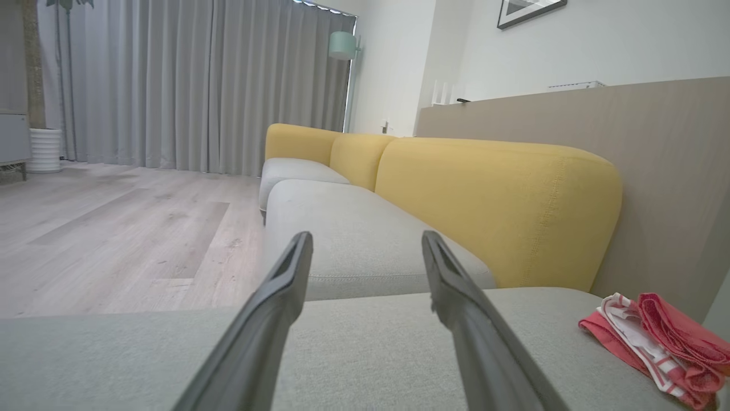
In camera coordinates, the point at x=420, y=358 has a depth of 30.3 centimeters.
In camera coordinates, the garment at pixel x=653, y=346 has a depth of 32.0 centimeters.
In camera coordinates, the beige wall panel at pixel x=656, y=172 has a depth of 70.3 centimeters.
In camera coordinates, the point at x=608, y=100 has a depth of 81.6 centimeters.
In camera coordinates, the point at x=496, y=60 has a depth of 157.5 centimeters.
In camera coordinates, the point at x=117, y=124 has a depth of 276.3 centimeters.
